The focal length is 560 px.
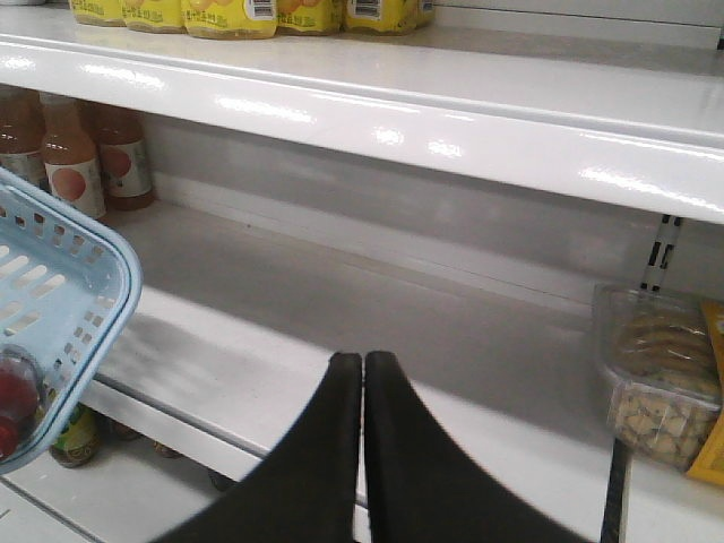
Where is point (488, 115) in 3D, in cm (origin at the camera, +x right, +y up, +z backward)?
(5.7, 6.4, -25.2)

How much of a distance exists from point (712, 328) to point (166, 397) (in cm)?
47.9

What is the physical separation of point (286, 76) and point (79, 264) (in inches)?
11.23

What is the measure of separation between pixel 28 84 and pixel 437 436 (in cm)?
41.3

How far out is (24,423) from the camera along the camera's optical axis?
0.415 meters

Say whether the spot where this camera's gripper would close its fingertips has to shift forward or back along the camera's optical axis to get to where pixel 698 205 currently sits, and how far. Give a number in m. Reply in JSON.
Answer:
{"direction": "forward", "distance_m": 0.100}

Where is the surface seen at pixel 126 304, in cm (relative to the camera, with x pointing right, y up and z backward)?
(-17.4, -3.5, -41.3)

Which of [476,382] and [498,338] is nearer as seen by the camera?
[476,382]

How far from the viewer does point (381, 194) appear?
709 millimetres

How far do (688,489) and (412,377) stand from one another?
9.46 inches

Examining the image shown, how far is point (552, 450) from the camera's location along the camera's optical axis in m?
0.467

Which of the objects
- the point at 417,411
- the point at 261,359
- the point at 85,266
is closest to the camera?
the point at 417,411

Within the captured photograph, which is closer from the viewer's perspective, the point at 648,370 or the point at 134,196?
the point at 648,370

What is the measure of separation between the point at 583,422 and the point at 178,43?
453 millimetres

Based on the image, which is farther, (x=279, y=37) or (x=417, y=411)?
(x=279, y=37)

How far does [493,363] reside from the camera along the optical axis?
0.568 metres

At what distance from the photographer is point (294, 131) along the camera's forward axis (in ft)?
0.974

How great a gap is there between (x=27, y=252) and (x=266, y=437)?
0.887ft

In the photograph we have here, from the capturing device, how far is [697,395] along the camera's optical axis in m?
0.401

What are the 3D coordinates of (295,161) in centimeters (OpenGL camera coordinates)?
(-8.9, 13.1, -75.6)

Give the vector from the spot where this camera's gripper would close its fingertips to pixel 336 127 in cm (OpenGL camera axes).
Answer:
(-1.3, 9.7, -16.5)

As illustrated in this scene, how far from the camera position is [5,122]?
2.497 ft

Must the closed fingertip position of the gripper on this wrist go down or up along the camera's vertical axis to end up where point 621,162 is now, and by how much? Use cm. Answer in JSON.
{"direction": "up", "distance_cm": 6.9}

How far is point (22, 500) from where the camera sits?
751mm

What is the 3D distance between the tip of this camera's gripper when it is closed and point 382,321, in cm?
51.0

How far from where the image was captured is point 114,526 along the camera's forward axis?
28.76 inches

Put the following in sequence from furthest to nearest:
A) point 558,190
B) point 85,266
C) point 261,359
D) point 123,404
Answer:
1. point 261,359
2. point 123,404
3. point 85,266
4. point 558,190
